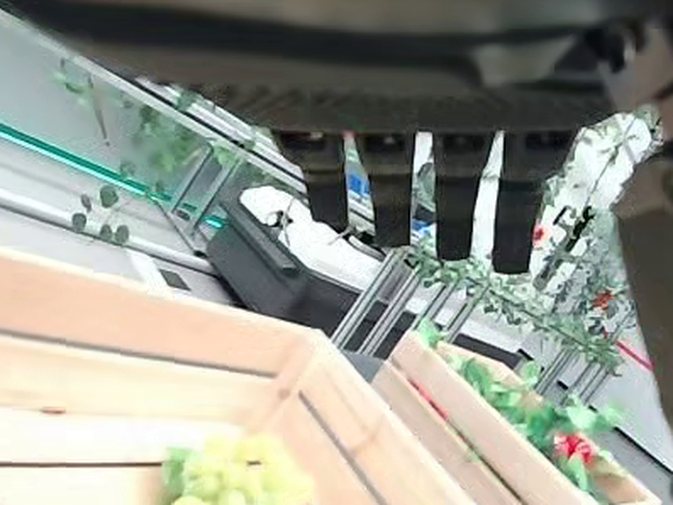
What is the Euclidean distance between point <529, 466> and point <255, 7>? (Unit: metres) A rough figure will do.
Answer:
Around 0.67 metres.
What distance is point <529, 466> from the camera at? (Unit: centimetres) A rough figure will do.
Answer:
60 centimetres.
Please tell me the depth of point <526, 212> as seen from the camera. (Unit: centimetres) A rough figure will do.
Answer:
Approximately 15 centimetres.
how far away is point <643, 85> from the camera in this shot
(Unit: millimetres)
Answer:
I'd say 58 millimetres.
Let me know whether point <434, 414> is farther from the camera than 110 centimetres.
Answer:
No.
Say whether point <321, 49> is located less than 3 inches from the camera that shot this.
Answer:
Yes.
